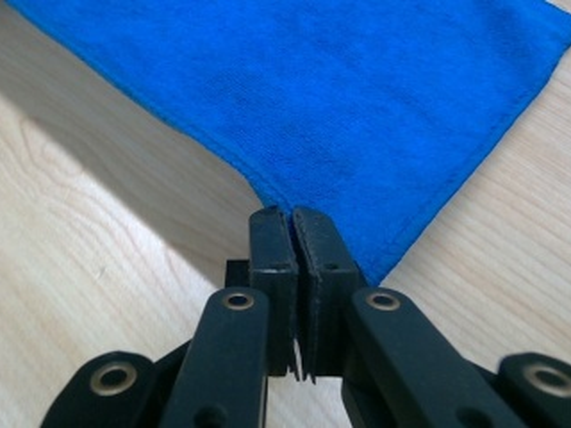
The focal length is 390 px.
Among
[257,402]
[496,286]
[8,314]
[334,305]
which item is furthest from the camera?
[496,286]

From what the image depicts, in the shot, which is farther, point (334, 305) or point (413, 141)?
point (413, 141)

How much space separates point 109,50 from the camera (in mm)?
190

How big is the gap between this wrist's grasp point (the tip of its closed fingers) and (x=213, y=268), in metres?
0.05

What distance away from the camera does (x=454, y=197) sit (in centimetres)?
18.1

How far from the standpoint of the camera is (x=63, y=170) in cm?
16.2

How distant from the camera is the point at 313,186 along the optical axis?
17.1 centimetres

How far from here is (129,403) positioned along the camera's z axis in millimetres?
50

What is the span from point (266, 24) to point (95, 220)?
0.14 m

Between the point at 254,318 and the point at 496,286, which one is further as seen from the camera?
the point at 496,286

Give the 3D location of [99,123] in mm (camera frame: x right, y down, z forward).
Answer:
(-88, -43, 176)

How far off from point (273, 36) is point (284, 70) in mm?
25

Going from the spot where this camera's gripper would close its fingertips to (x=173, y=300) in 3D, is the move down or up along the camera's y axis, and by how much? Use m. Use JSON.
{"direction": "down", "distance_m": 0.026}

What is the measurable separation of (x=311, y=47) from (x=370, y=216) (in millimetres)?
102

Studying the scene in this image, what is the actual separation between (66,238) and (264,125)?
9.9cm

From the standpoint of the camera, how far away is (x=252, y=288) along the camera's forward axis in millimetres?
77

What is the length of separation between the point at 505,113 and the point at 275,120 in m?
0.12

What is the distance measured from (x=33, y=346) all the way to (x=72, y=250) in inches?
1.46

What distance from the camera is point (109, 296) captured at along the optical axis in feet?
0.46

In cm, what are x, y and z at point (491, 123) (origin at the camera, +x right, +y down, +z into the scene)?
(10.3, -4.5, 20.3)

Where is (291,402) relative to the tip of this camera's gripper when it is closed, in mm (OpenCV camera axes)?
(3, 57, 19)

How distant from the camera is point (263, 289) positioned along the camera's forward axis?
0.253 feet

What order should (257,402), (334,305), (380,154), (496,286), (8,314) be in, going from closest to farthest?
(257,402) < (334,305) < (8,314) < (496,286) < (380,154)

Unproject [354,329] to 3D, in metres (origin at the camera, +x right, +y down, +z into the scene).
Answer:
(0.012, 0.020, 0.069)

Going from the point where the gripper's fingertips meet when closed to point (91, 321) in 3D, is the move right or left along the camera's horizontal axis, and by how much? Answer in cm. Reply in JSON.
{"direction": "left", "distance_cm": 6.9}

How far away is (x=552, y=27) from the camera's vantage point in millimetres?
241
